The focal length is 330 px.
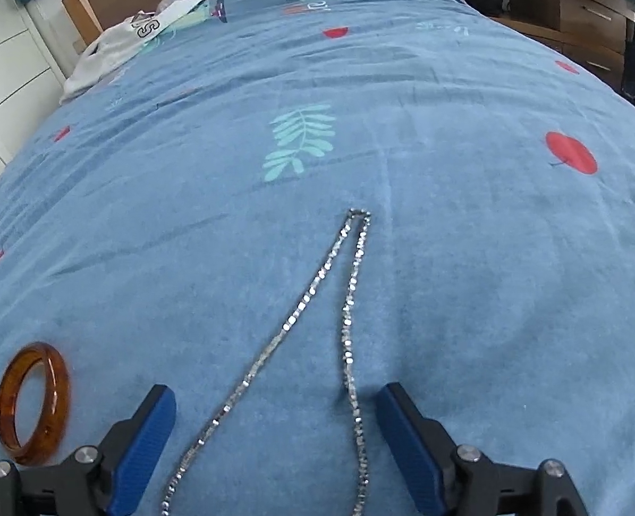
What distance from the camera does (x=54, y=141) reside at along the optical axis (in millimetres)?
458

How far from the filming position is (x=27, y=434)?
10.5cm

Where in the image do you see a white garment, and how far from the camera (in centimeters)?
(125, 48), 78.5 centimeters

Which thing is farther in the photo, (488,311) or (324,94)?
(324,94)

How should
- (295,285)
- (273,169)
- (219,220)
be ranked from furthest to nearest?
(273,169) → (219,220) → (295,285)

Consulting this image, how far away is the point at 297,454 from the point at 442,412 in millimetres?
52

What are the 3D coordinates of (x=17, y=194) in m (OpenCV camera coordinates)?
(-0.452, -0.120, 0.338)

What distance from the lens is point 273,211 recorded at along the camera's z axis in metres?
0.172

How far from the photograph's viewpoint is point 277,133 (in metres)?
0.228

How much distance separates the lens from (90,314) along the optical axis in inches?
5.85

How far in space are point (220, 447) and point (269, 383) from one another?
31mm

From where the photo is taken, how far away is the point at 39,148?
1.576ft

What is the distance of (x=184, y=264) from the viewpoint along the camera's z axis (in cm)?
15.9

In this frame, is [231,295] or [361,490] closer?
[361,490]

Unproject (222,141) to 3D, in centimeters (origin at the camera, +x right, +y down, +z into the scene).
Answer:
(-7.1, -9.3, 23.7)

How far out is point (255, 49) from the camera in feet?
1.397

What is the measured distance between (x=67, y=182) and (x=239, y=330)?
1.019ft

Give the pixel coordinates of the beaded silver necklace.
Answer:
(280,420)

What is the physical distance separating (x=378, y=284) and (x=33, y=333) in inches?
8.39
